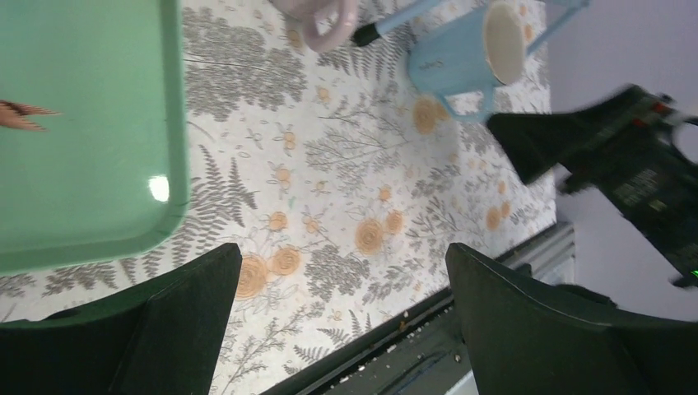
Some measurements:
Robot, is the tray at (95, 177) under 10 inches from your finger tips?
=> Yes
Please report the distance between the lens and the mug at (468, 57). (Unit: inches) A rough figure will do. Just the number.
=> 14
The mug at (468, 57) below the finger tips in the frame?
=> No
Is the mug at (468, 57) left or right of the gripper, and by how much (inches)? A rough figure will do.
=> 5 to the right
